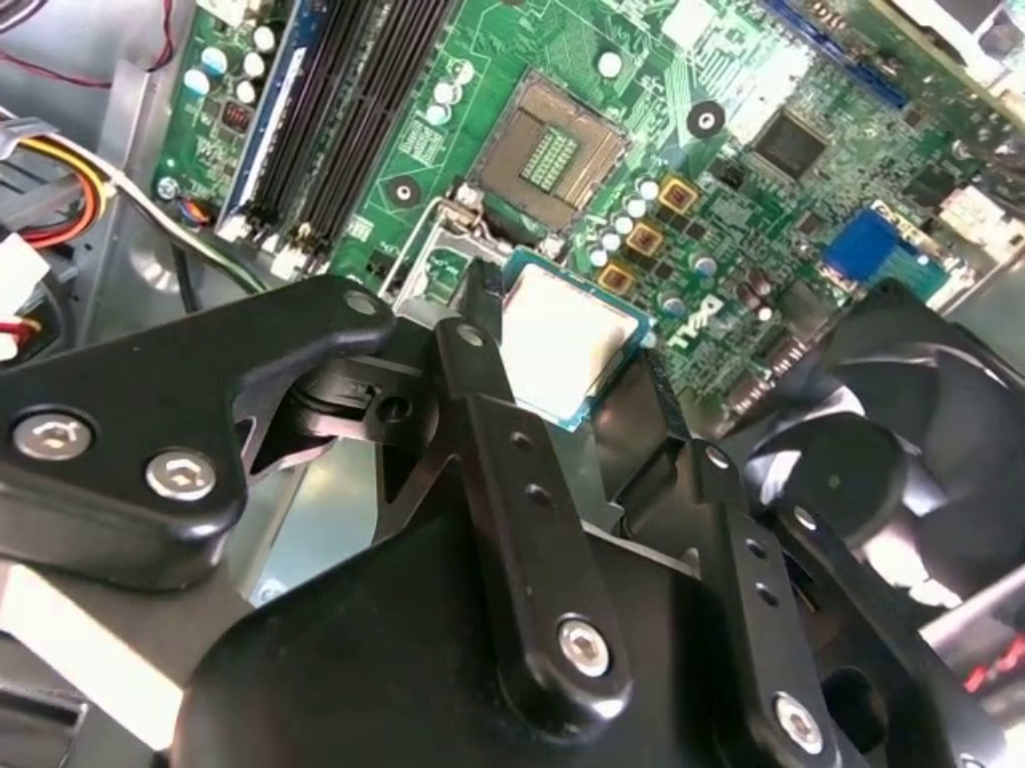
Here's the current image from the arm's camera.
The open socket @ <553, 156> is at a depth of 21.7 cm.
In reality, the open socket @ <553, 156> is 3.9 cm wide.
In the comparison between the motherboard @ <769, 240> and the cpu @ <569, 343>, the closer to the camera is the cpu.
